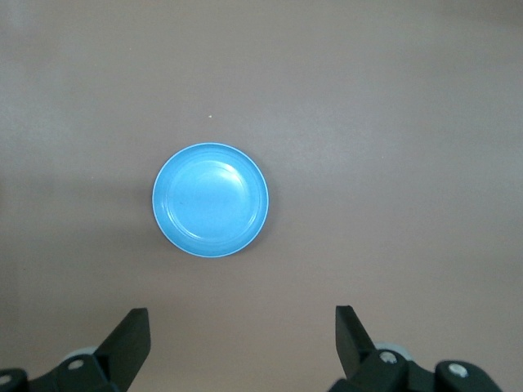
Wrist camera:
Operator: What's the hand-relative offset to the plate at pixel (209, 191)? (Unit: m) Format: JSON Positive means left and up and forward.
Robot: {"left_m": 0.079, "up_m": 0.025, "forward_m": 0.395}
